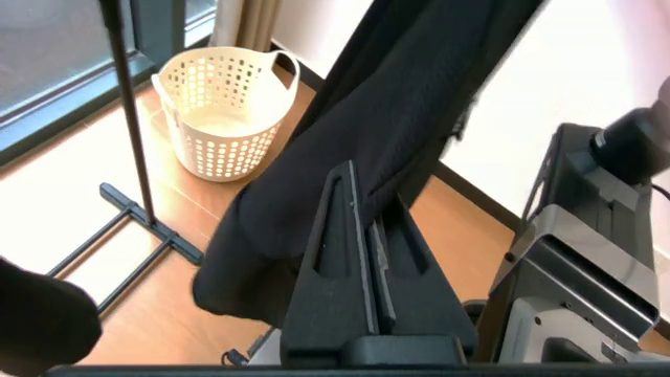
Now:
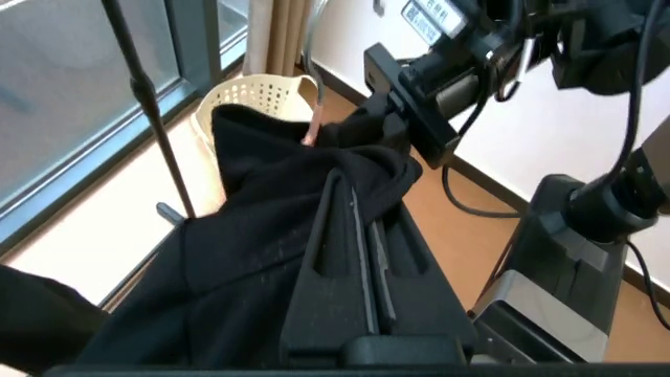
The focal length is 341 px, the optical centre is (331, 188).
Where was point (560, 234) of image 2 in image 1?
[591, 172]
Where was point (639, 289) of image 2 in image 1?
hidden
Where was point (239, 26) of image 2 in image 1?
[207, 7]
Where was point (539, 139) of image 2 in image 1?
[508, 135]
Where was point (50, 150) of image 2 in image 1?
out of view
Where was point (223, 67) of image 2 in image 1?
[187, 45]
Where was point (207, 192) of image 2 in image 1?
[162, 176]
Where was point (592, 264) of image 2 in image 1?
[625, 204]
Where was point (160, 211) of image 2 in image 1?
[104, 192]
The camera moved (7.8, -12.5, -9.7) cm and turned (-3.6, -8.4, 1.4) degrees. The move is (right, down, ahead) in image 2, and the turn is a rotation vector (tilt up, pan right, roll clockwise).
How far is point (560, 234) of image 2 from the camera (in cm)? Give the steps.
Match in image 1: (591, 172)
Lens distortion: small
With the camera's turn undone = (591, 172) rotated by (3.6, 8.4, -1.4) degrees = (682, 139)
Parallax in x = 682 - 560 = 122 px
Pixels from centre = 682 - 331 = 351 px
Depth = (focal length · move right - pixels from centre · move ahead) / parallax = (341 · 7.8 - 351 · (-9.7)) / 122 = (2659.8 - (-3404.7)) / 122 = 6064.5 / 122 = 49.7 cm
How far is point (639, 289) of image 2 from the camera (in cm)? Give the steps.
Match in image 1: hidden, so can't triangulate
Depth ≈ 157.2 cm
